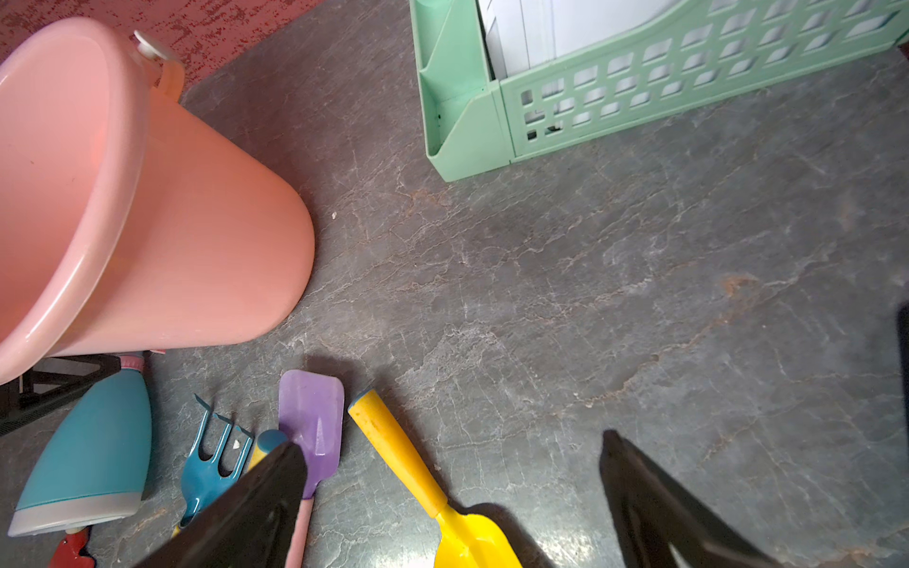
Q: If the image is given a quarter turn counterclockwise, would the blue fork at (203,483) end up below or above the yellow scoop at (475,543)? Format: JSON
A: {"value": "below"}
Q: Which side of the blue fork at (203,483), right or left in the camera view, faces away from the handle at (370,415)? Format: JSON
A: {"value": "left"}
